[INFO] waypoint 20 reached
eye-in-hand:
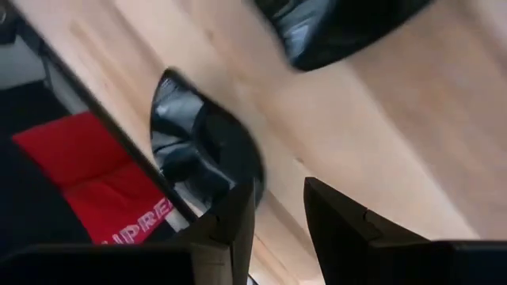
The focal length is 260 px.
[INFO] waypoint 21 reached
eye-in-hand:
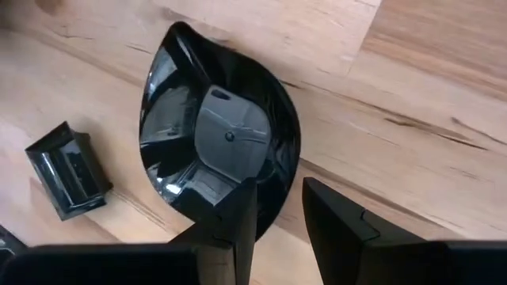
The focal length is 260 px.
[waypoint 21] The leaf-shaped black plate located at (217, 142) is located 38 mm from the end effector's fingertips.
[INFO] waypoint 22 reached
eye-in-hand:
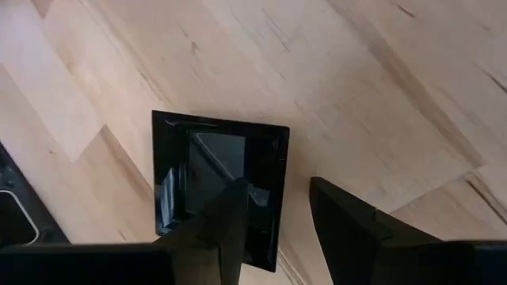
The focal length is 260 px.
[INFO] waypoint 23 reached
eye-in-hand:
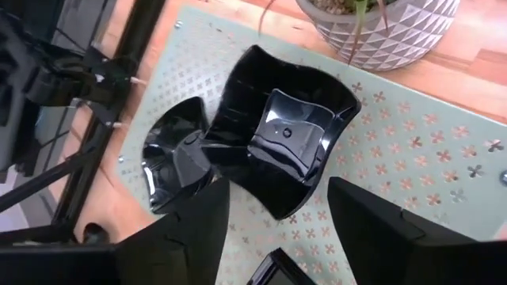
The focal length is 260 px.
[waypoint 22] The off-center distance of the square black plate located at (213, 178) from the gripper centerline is 30 mm left.
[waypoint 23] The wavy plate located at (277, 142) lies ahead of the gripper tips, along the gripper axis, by 76 mm.
